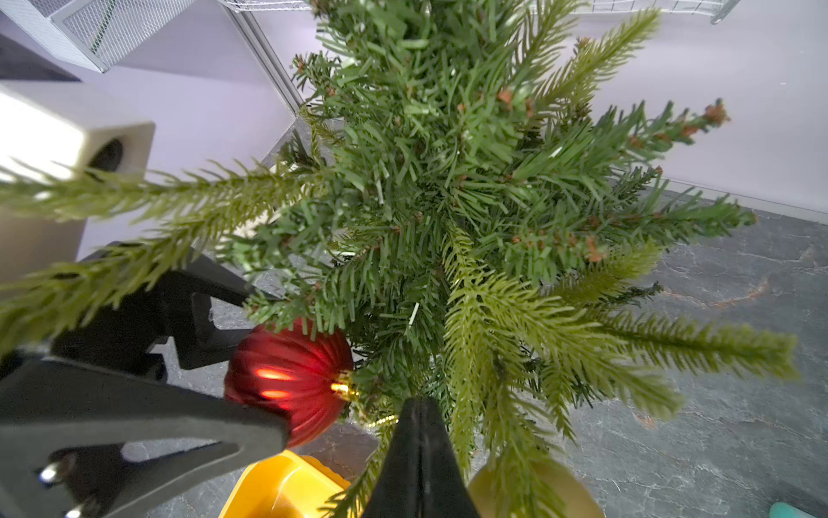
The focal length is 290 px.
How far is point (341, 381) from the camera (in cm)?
13.0
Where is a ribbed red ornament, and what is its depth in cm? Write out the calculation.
Position in the image: (287, 372)
Edges: (248, 336), (340, 412)
Apparent span = √((340 − 248)² + (412 − 336)²) = 119 px
True span ≈ 5.2 cm
Distance from the camera = focal length × true span ÷ apparent span = 290 × 5.2 ÷ 119 = 12.7 cm
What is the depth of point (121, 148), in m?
0.092
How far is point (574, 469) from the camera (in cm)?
31.1
